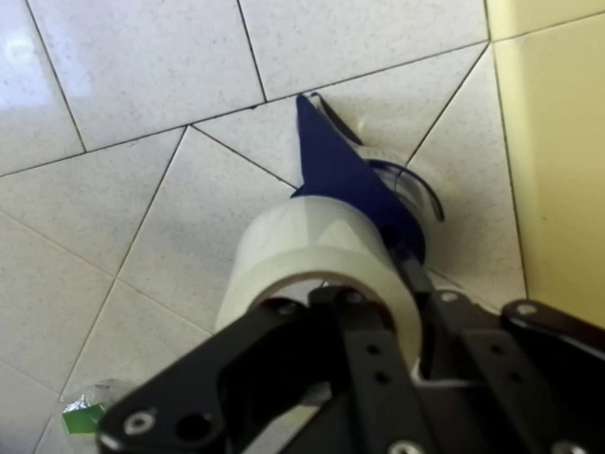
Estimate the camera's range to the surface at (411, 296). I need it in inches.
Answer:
Roughly 5.3 inches.
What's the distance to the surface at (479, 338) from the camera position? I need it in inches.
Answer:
About 4.1 inches.
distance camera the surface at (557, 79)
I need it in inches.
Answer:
Somewhere near 8.3 inches.
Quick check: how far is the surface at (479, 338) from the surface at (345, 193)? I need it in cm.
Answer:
Roughly 9.4 centimetres.
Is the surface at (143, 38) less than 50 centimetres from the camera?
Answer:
Yes
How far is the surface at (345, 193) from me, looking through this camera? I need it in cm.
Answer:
It's 18.6 centimetres away.
